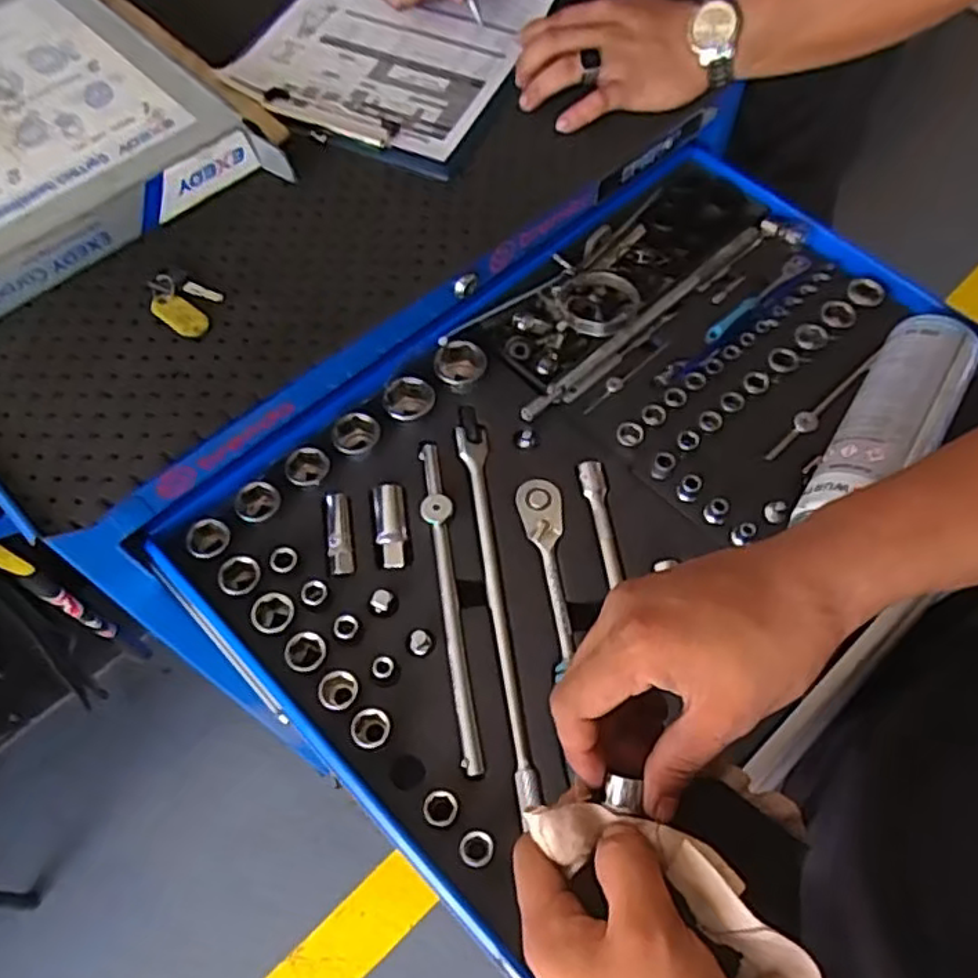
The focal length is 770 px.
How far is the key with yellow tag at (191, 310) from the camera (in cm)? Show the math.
Opposite edges: (148, 285), (210, 319)
Physical size ≈ 4.9 cm
Apparent size = √((210 − 148)² + (319 − 285)²) = 71 px
Distance from the camera = focal length × physical size ÷ apparent size = 770 × 4.9 ÷ 71 = 53.1 cm
